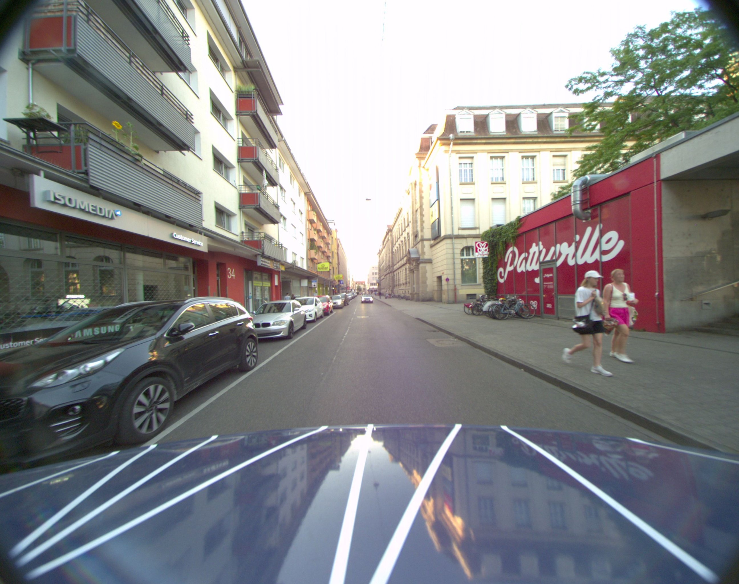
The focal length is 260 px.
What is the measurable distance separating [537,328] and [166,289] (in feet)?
125

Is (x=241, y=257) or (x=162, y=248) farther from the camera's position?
(x=241, y=257)

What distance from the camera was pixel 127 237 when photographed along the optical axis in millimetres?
6750

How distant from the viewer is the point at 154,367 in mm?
3180

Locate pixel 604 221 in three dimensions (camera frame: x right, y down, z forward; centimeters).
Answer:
(790, -247, 878)

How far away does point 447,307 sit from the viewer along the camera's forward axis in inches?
924

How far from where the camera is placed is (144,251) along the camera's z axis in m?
8.68

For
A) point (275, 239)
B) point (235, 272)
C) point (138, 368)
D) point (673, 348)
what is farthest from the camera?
point (275, 239)

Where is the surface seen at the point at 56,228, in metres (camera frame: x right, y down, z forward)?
(-7.50, -1.58, 6.20)

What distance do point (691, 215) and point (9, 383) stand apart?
13.3 metres

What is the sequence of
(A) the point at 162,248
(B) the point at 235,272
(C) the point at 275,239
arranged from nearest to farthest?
(A) the point at 162,248 < (B) the point at 235,272 < (C) the point at 275,239

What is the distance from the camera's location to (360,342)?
8870mm

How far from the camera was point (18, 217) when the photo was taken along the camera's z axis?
550 cm

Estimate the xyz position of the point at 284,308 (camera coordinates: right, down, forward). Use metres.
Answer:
(-4.00, 0.63, 12.00)

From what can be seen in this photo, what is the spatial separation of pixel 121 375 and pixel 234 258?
13389 mm

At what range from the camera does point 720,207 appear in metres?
7.07

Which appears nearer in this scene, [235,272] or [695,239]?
[695,239]

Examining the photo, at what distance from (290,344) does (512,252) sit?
41.0 feet

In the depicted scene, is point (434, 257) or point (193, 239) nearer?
point (193, 239)

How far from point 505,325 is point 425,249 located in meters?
23.3

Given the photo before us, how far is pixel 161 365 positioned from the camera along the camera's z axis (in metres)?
3.31

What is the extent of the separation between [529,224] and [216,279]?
1560 cm

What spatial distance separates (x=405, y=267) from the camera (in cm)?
4909
